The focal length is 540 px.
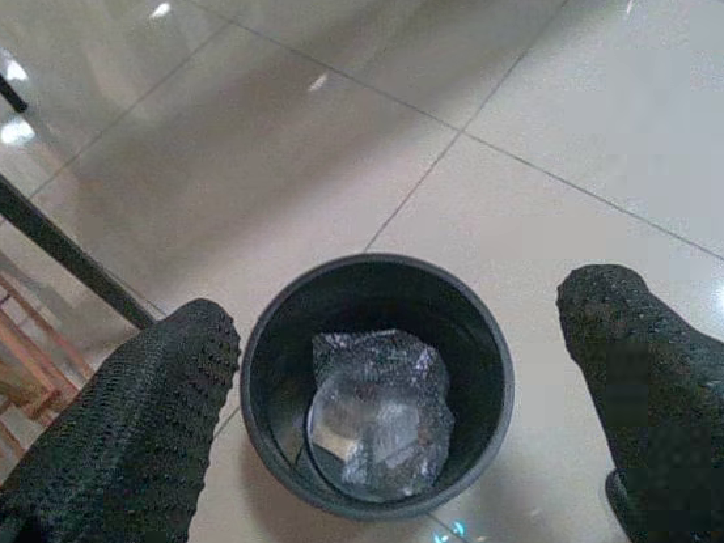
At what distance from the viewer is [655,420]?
68mm

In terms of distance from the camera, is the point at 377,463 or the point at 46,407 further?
the point at 377,463

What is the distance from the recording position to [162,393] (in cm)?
7.1

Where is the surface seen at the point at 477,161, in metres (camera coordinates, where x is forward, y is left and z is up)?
(0.876, -0.190, 0.178)

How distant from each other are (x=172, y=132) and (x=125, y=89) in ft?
0.451

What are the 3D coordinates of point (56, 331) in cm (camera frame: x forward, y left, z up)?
(74.6, 42.7, -8.5)

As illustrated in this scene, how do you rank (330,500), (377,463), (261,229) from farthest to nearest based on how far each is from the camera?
(261,229) > (377,463) > (330,500)

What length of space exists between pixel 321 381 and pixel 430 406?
0.434ft

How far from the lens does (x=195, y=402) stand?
83 mm

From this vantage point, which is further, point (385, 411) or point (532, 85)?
point (532, 85)

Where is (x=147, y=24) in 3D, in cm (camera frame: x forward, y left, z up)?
(101.1, 40.3, 46.6)

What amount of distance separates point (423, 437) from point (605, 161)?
1.816 feet

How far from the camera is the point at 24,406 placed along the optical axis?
0.474 metres

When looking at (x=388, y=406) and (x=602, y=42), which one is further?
(x=602, y=42)

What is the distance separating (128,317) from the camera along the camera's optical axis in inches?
27.05

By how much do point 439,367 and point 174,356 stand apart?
0.551m

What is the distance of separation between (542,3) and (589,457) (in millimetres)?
822

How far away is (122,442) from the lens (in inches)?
2.45

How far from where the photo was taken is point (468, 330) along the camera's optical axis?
0.535 metres

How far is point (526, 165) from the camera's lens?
87.0 cm

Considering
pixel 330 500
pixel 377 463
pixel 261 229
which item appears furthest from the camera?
pixel 261 229

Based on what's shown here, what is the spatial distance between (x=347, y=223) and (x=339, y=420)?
30.9 cm

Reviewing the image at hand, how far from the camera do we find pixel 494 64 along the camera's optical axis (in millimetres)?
957
